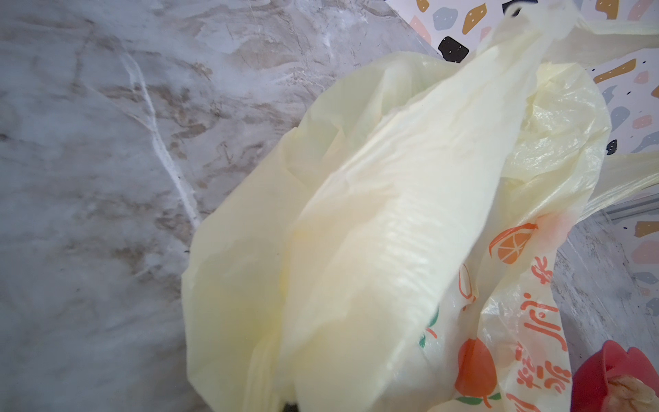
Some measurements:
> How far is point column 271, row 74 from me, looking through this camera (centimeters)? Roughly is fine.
19 centimeters or so.
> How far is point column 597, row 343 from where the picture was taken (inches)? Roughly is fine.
13 inches or so.
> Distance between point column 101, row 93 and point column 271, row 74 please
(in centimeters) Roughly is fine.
approx 11 centimeters
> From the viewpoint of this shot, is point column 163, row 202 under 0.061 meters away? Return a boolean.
False
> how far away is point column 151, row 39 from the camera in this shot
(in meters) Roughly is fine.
0.15 meters.
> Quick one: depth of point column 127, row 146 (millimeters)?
Close to 123 millimeters.
